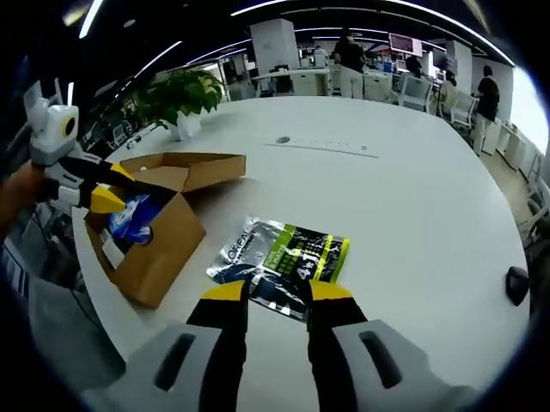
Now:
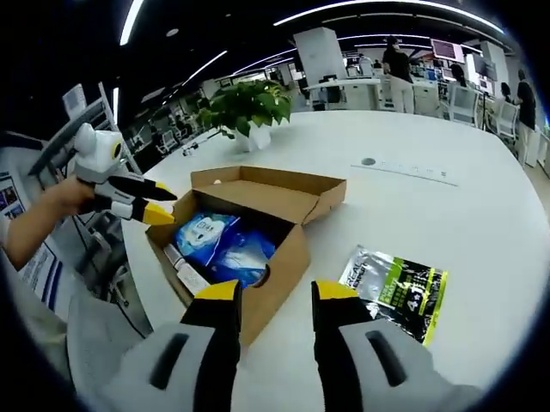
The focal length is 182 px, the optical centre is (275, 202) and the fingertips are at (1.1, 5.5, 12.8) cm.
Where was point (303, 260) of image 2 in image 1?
[193, 227]
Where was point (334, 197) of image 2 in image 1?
[225, 170]
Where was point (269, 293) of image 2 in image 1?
[158, 252]
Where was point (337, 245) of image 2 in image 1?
[233, 216]
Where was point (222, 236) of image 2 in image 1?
[134, 212]
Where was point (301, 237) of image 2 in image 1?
[183, 204]
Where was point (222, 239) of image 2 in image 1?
[134, 215]
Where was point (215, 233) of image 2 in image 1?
[132, 212]
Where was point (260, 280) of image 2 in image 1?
[147, 239]
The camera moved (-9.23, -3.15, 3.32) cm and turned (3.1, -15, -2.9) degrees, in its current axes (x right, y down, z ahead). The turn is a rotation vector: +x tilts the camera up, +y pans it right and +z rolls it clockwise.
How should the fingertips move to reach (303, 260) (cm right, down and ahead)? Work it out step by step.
In image 1: (193, 227)
Lens distortion: too large to triangulate
Estimated depth: about 23.3 cm
Right of the camera: about 3.7 cm
Down from the camera: about 7.7 cm
From the fingertips = (right, down, depth) - fingertips = (3.7, 7.7, 23.3) - (1.1, 5.5, 12.8) = (2.6, 2.2, 10.5) cm
Between the fingers? no
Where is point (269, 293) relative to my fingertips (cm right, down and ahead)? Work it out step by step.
In image 1: (158, 252)
Lens distortion: too large to triangulate
Estimated depth: about 18.5 cm
Right of the camera: about -0.7 cm
Down from the camera: about 10.1 cm
From the fingertips = (right, down, depth) - fingertips = (-0.7, 10.1, 18.5) - (1.1, 5.5, 12.8) = (-1.8, 4.6, 5.7) cm
Between the fingers? no
